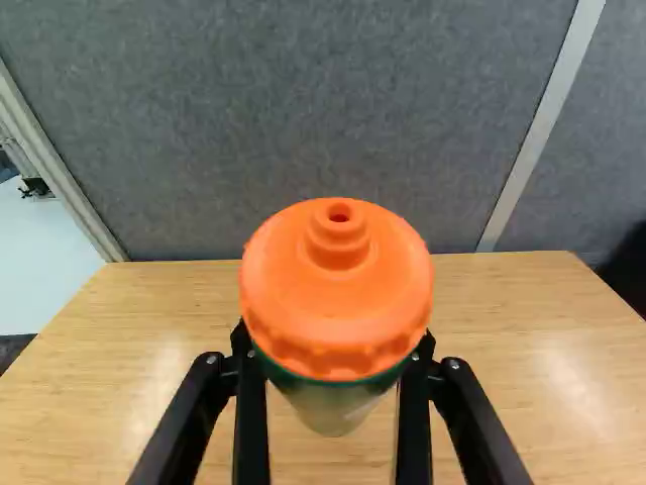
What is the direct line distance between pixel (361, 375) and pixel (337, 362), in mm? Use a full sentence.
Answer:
distance from pixel (361, 375) to pixel (337, 362) is roughly 9 millimeters
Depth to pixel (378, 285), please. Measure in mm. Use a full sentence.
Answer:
Relative to the camera, pixel (378, 285) sits at a depth of 72 millimeters.
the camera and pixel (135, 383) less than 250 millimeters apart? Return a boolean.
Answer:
false
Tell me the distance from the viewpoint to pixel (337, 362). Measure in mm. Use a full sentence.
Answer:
The camera sees pixel (337, 362) at a depth of 66 millimeters.
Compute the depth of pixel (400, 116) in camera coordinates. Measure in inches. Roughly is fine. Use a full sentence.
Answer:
Pixel (400, 116) appears at a camera distance of 15 inches.
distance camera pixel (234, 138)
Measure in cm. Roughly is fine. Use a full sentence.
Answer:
The distance from the camera to pixel (234, 138) is 40 centimeters.
